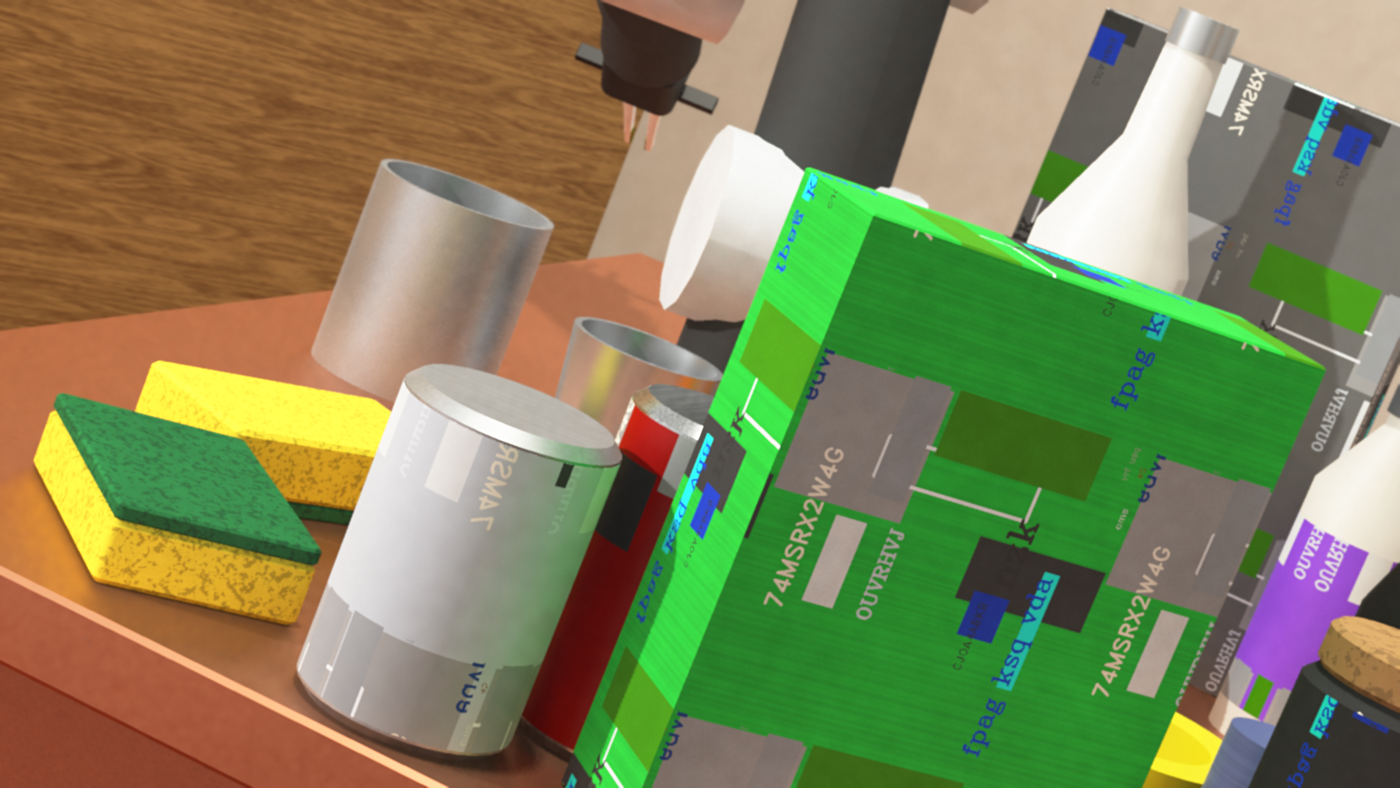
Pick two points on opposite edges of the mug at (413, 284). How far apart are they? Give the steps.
Real size ~ 8.6 cm
Edge pixels: (345, 258), (516, 323)
Apparent size = sqrt((516 - 345)**2 + (323 - 258)**2) = 183 px
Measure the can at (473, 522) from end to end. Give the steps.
Real size ~ 12.5 cm
Edge pixels: (390, 745), (525, 386)
Apparent size = sqrt((525 - 390)**2 + (745 - 386)**2) = 384 px
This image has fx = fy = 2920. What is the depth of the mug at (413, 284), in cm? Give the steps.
Distance from the camera = focal length * real size / apparent size = 2920 * 8.6 / 183 = 137.2 cm
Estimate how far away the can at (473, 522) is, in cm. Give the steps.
Distance from the camera = focal length * real size / apparent size = 2920 * 12.5 / 384 = 95.1 cm
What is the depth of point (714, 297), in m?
1.326
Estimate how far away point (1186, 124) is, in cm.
134.2
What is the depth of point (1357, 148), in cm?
138.0
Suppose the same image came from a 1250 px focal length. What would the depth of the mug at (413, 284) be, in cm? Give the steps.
Distance from the camera = focal length * real size / apparent size = 1250 * 8.6 / 183 = 58.7 cm
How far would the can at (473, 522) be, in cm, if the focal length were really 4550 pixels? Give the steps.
Distance from the camera = focal length * real size / apparent size = 4550 * 12.5 / 384 = 148.1 cm
